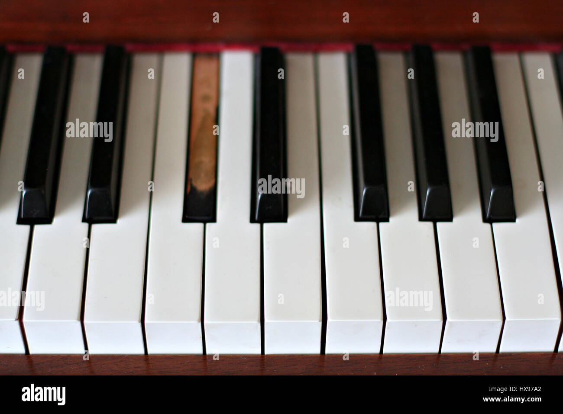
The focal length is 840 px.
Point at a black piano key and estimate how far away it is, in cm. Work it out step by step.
Pixel: (429, 138)
Edges: (417, 45), (435, 221)
Span in the image = √((435 − 417)² + (221 − 45)²) = 177 px
Physical span ≈ 7.2 cm
Distance from the camera = focal length × physical span ÷ span in the image = 840 × 7.2 ÷ 177 = 34.2 cm
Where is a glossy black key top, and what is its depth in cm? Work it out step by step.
Pixel: (367, 137)
Edges: (359, 44), (373, 220)
Span in the image = √((373 − 359)² + (220 − 44)²) = 177 px
Physical span ≈ 7.2 cm
Distance from the camera = focal length × physical span ÷ span in the image = 840 × 7.2 ÷ 177 = 34.2 cm
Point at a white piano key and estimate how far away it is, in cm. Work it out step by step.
Pixel: (232, 223)
Edges: (232, 351), (237, 52)
Span in the image = √((237 − 232)² + (351 − 52)²) = 299 px
Physical span ≈ 11.8 cm
Distance from the camera = focal length × physical span ÷ span in the image = 840 × 11.8 ÷ 299 = 33.2 cm
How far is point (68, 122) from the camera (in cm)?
35.8
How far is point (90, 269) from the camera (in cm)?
32.7
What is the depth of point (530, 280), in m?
0.33
